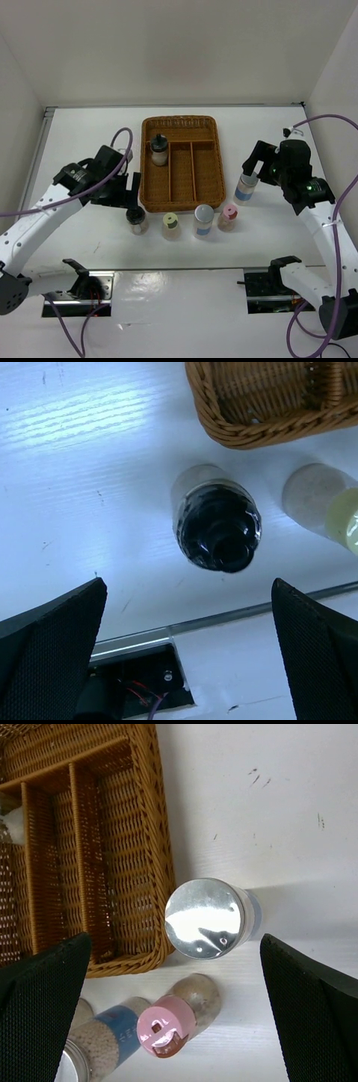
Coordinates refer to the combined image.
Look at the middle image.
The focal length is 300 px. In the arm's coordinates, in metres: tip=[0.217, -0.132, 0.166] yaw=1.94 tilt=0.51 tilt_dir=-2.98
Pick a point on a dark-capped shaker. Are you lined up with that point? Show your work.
Dark-capped shaker: at (216, 526)
Where the gripper would land: (180, 542)
Error right in the picture ≈ 0.021 m
Error up in the picture ≈ 0.015 m
Picture right, in the arm's axes = (cos(yaw), sin(yaw)) = (cos(1.94), sin(1.94)) = (-0.361, 0.933)
Picture up, in the arm's axes = (-sin(yaw), cos(yaw)) = (-0.933, -0.361)
Move = error right × picture right + error up × picture up = 0.021 × (-0.361, 0.933) + 0.015 × (-0.933, -0.361) = (-0.022, 0.014) m
Goal = tip + move = (0.217, -0.132) + (-0.022, 0.014) = (0.195, -0.118) m
Distance to move = √((-0.022)² + 0.014²) = 0.026 m
Lined up (within 0.02 m)? 0.026 ≥ 0.02, so no
